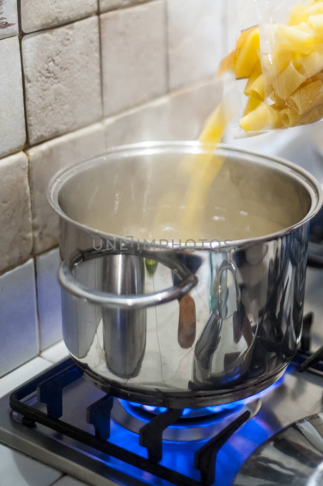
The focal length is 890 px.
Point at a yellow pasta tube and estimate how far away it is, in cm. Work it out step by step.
Position in the image: (247, 55)
Edge pixels: (238, 79), (257, 29)
Size in pixels = √((257 - 238)² + (79 - 29)²) = 53 px
Physical size ≈ 4.8 cm
Depth = focal length × physical size / size in pixels = 890 × 4.8 / 53 = 80.6 cm
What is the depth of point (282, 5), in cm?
79.5
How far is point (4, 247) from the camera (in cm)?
82.3
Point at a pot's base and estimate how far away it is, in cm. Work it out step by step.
Position in the image: (180, 396)
Edge pixels: (84, 376), (276, 380)
Size in pixels = √((276 - 84)² + (380 - 376)²) = 192 px
Physical size ≈ 15.8 cm
Depth = focal length × physical size / size in pixels = 890 × 15.8 / 192 = 73.2 cm
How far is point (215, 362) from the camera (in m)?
0.713
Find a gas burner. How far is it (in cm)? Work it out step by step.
Position in the image: (186, 422)
Edge pixels: (112, 419), (258, 410)
Size in pixels = √((258 - 112)² + (419 - 410)²) = 146 px
Physical size ≈ 13.0 cm
Depth = focal length × physical size / size in pixels = 890 × 13.0 / 146 = 79.2 cm
